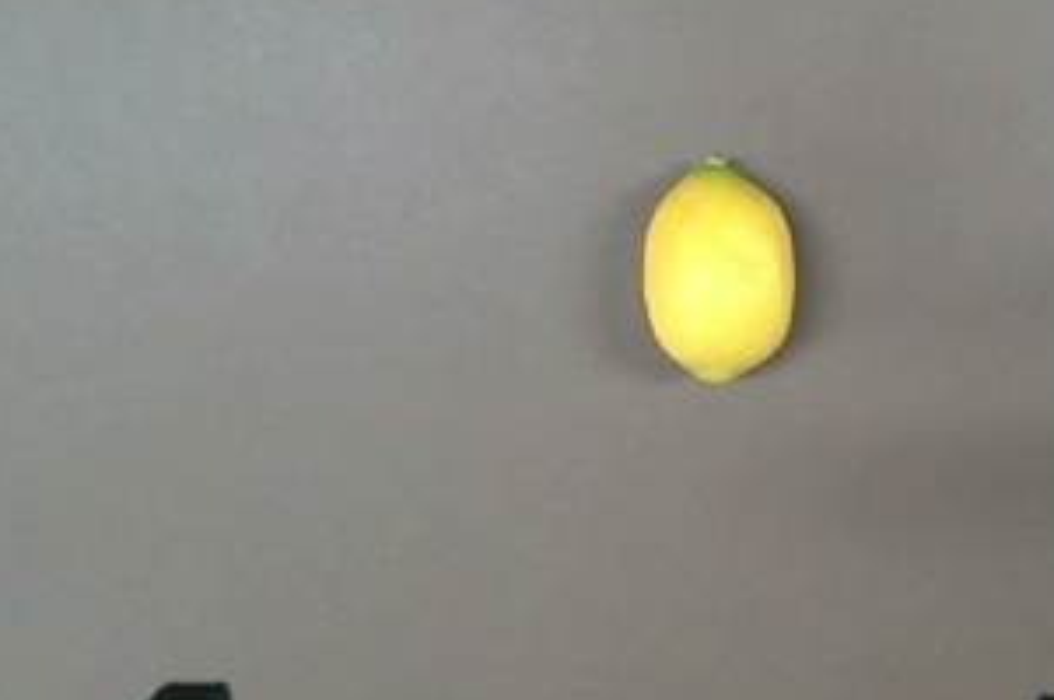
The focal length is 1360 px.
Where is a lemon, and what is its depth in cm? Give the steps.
Location: (716, 260)
Opposite edges: (719, 159), (719, 383)
Size in the image = 383 - 159 = 224 px
Real size ~ 9.3 cm
Depth = focal length * real size / size in the image = 1360 * 9.3 / 224 = 56.5 cm
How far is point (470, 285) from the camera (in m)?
0.599
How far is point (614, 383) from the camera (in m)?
0.602
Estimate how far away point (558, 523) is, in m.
0.605
